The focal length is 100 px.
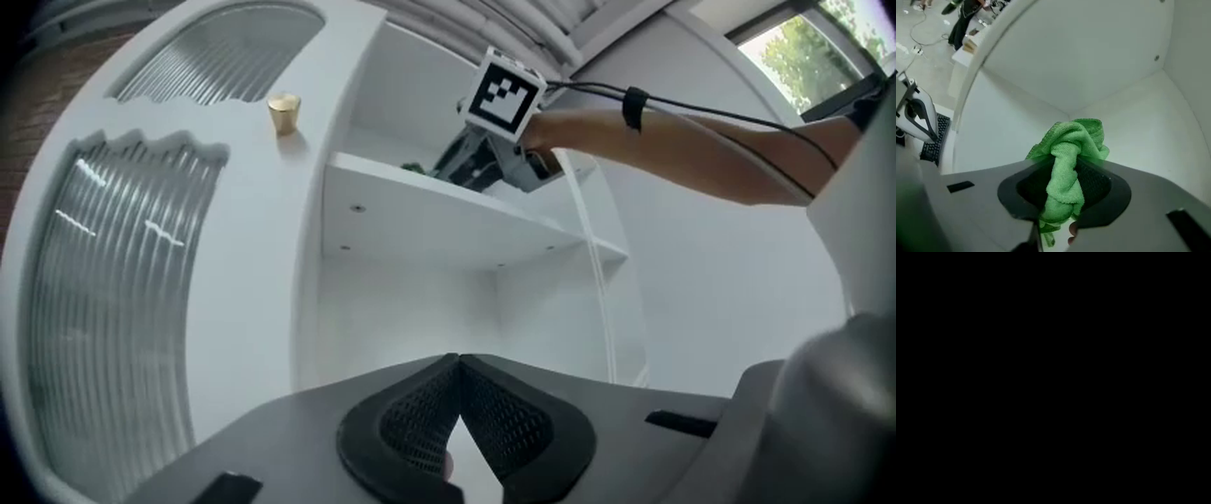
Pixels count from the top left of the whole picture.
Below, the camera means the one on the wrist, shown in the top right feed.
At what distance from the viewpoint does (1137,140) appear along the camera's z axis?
0.525ft

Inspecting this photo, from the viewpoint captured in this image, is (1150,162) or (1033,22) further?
(1150,162)

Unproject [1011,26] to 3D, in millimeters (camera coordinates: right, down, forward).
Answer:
(-56, -116, 78)

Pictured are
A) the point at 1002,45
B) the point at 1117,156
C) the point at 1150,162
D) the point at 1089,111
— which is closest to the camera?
the point at 1002,45

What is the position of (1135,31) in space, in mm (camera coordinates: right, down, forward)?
(123, -143, 74)

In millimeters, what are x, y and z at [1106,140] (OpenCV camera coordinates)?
(126, 37, 214)

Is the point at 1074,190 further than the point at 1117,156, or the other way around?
the point at 1117,156

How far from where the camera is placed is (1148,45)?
0.294ft

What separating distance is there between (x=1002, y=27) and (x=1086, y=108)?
0.248 m

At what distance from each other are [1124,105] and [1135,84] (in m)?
0.061

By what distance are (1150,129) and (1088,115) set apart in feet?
0.501

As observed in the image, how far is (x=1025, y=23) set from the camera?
3.06 inches

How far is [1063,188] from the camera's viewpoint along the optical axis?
9.0 cm

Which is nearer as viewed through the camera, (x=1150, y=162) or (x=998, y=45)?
(x=998, y=45)

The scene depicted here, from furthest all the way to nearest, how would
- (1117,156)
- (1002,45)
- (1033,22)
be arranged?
(1117,156) > (1002,45) > (1033,22)

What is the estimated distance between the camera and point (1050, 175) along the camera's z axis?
0.096 metres

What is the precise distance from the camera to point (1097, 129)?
4.19 inches

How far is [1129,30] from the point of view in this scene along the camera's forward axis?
0.075 m

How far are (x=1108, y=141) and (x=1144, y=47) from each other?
8.53 inches

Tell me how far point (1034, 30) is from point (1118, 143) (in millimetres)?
256

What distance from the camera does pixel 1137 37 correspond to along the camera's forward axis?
82mm

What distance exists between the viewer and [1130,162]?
0.166m

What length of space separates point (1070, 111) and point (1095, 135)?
6.90 inches
